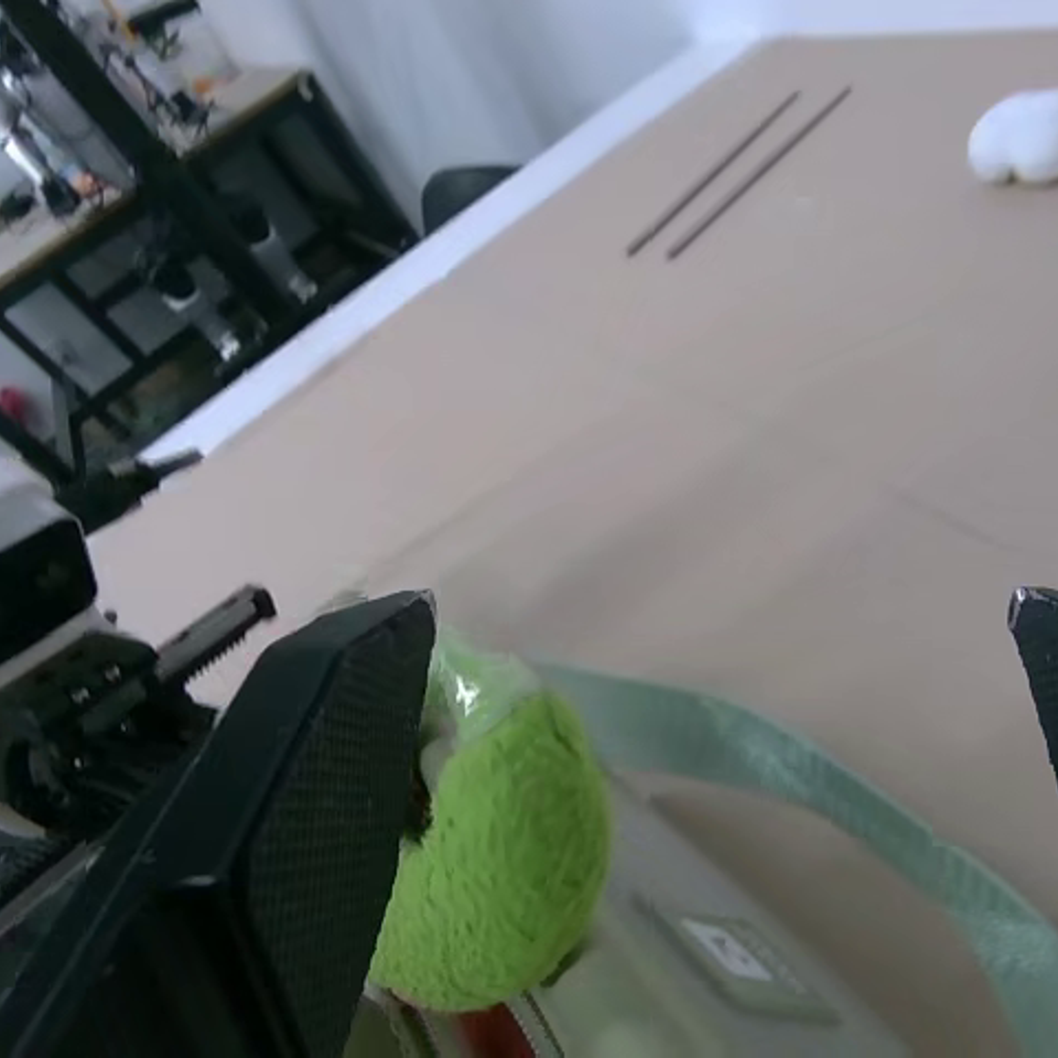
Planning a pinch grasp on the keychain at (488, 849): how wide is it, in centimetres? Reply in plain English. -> Measured across, the keychain at (488, 849) comes to 2.4 centimetres.
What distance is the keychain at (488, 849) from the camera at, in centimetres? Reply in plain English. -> Looking through the camera, the keychain at (488, 849) is about 10.4 centimetres away.
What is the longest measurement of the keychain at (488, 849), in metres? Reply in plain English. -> Measured along its longest side, the keychain at (488, 849) is about 0.043 metres.
